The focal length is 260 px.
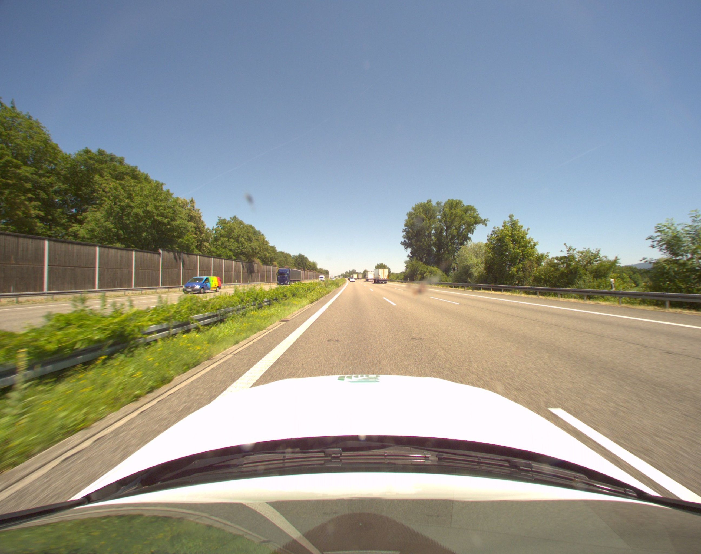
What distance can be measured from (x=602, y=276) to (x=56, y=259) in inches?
1658

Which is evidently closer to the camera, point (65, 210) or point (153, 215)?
point (153, 215)

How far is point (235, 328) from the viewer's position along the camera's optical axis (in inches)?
282

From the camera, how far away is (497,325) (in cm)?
829

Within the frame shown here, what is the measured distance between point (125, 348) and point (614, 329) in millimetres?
11591

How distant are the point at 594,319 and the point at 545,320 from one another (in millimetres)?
1752

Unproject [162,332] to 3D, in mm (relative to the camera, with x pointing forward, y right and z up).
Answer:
(5443, -4013, -1165)

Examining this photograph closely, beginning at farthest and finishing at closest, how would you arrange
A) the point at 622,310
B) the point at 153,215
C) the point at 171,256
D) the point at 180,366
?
1. the point at 171,256
2. the point at 153,215
3. the point at 622,310
4. the point at 180,366

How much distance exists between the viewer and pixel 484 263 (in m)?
33.0

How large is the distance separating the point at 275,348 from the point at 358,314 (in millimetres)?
5693

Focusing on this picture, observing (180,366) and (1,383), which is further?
(180,366)

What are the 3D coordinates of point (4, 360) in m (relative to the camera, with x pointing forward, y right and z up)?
(2.94, -3.93, -0.94)

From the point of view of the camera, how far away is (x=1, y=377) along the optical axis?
9.72 feet

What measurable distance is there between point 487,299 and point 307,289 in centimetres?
1293

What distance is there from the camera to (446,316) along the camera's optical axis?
1030 centimetres

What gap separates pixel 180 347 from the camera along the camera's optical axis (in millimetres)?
4663

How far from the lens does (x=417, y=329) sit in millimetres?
7883

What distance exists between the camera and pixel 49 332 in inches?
135

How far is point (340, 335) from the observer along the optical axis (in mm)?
7214

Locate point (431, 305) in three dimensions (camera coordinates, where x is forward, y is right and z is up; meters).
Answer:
(14.55, 4.24, -1.64)

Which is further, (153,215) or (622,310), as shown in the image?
(153,215)

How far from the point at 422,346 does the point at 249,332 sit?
4704 millimetres

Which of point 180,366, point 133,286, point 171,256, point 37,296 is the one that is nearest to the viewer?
point 180,366
